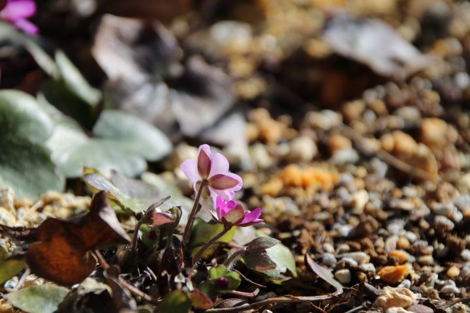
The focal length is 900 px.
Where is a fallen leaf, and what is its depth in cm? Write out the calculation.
Position in the image: (375, 46)
Endpoints: (328, 27), (425, 66)
Span in pixels = sqrt((425 - 328)^2 + (66 - 27)^2) = 105 px
True span ≈ 4.5 cm
Depth = focal length * true span / span in pixels = 900 * 4.5 / 105 = 38.6 cm
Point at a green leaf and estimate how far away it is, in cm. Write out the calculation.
Position in the image: (108, 145)
Endpoints: (50, 148), (169, 141)
Span in pixels = sqrt((169 - 50)^2 + (148 - 141)^2) = 119 px
True span ≈ 4.0 cm
Depth = focal length * true span / span in pixels = 900 * 4.0 / 119 = 30.3 cm
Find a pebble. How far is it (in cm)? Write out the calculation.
Position in the image: (395, 298)
Endpoints: (375, 300), (416, 297)
Span in pixels = sqrt((416 - 375)^2 + (300 - 297)^2) = 41 px
True span ≈ 1.1 cm
Depth = focal length * true span / span in pixels = 900 * 1.1 / 41 = 24.1 cm
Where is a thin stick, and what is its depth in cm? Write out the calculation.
Position in the image: (386, 156)
Endpoints: (341, 132), (433, 180)
Span in pixels = sqrt((433 - 341)^2 + (180 - 132)^2) = 104 px
True span ≈ 3.8 cm
Depth = focal length * true span / span in pixels = 900 * 3.8 / 104 = 32.9 cm
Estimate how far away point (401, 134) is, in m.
0.347
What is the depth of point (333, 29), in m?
0.382
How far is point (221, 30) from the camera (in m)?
0.412
